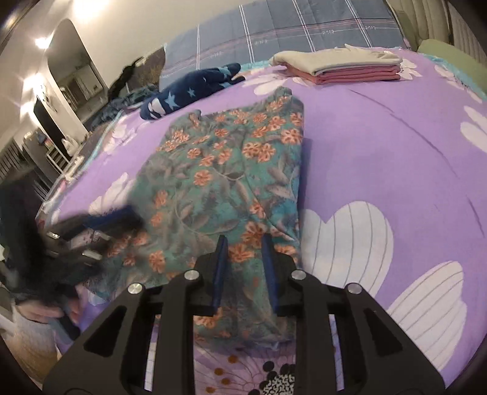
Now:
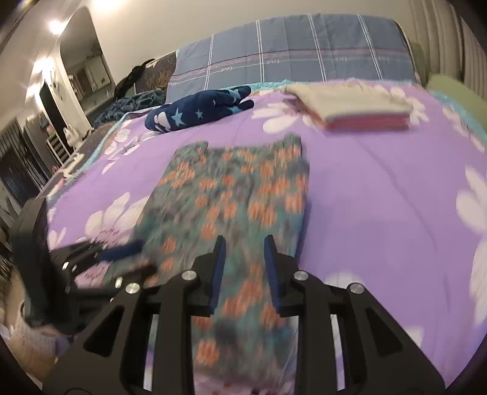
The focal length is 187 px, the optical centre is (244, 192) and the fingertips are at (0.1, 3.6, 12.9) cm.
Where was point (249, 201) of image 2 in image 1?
[244, 143]
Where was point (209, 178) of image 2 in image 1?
[203, 136]
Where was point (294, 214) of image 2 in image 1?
[293, 147]
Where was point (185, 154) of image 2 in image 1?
[179, 123]
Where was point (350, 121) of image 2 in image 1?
[340, 72]
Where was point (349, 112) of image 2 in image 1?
[338, 65]
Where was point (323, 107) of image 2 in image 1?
[310, 63]
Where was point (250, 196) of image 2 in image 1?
[244, 140]
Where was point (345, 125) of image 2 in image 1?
[336, 77]
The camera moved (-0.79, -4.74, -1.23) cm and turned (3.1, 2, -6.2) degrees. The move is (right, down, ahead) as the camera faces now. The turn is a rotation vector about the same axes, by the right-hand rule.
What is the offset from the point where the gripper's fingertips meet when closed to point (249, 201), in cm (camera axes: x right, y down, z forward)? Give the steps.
Match in image 1: (244, 143)
Lens distortion: small
Corrected for the turn = (244, 143) rotated by (-3.1, -2, 6.2) degrees = (242, 154)
Shift in y = 154 - 201 = -47 px
Pixels from centre = 154 - 192 = -38 px
Depth = (focal length * move down - pixels from centre * move ahead) / shift = (187 * (-4.74) - (-38) * (-1.23)) / (-47) = (-886.38 - 46.74) / (-47) = -933.12 / (-47) = 19.9 cm
Right of the camera = (x - centre x) * depth / focal length = (249 - 244) * 19.9 / 187 = 0.5 cm
Down from the camera = (y - centre y) * depth / focal length = (201 - 192) * 19.9 / 187 = 1.0 cm
From the fingertips = (right, down, depth) - fingertips = (0.5, 1.0, 19.9) - (0.1, 3.6, 12.9) = (0.4, -2.6, 7.0) cm
Is that point where the fingertips would close? no
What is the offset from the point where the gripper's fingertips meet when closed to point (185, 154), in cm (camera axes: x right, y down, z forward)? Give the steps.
Match in image 1: (179, 123)
Lens distortion: too large to triangulate
Depth by eye: about 30.2 cm
Right of the camera: about -10.0 cm
Down from the camera: about -6.5 cm
From the fingertips = (right, down, depth) - fingertips = (-10.0, -6.5, 30.2) - (0.1, 3.6, 12.9) = (-10.1, -10.1, 17.3) cm
Is that point where the fingertips would close? no
